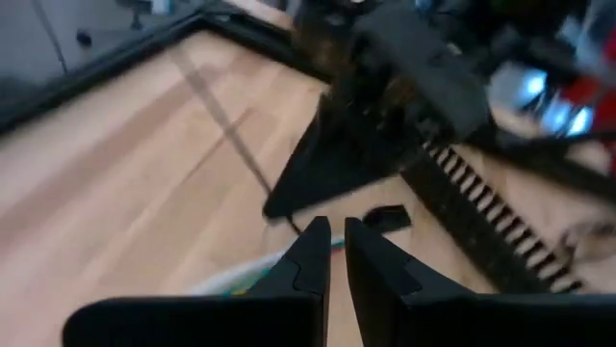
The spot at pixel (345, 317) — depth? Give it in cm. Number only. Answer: 23.6
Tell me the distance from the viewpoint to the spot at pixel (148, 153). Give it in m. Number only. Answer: 0.277
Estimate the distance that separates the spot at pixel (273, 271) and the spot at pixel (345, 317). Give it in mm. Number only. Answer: 193
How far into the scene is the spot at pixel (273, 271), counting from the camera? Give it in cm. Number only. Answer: 6.6
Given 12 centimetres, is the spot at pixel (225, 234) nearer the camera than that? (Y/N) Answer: N
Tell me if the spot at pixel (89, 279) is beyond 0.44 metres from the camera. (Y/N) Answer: N
